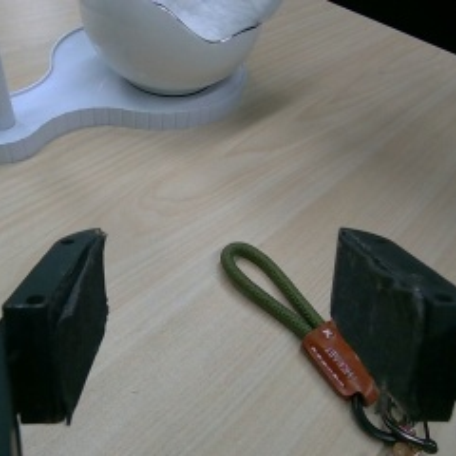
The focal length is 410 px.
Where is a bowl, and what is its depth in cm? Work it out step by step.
Pixel: (170, 61)
Endpoints: (85, 32), (237, 65)
Size in the image = √((237 − 85)² + (65 − 32)²) = 156 px
Real size ≈ 10.9 cm
Depth = focal length × real size ÷ size in the image = 410 × 10.9 ÷ 156 = 28.6 cm
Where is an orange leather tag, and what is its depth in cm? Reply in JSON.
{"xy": [331, 356], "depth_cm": 19.3}
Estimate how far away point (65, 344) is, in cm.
7.1
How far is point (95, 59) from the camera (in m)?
0.34
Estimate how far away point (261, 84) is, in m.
0.38
